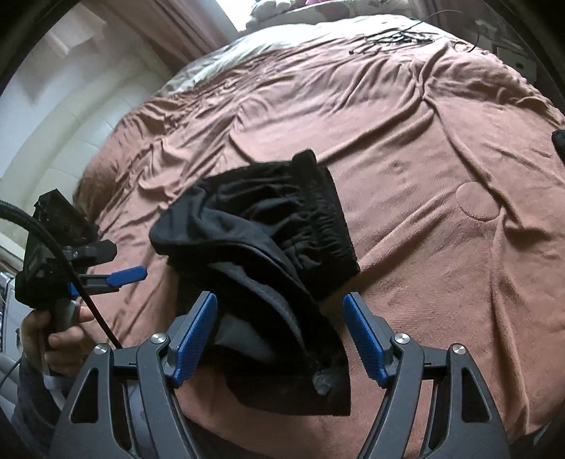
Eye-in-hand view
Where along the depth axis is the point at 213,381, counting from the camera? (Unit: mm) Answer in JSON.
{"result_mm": 196}
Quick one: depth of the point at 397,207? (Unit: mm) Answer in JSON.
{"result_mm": 217}
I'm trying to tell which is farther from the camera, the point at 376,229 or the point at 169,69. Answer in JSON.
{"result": "point at 169,69"}
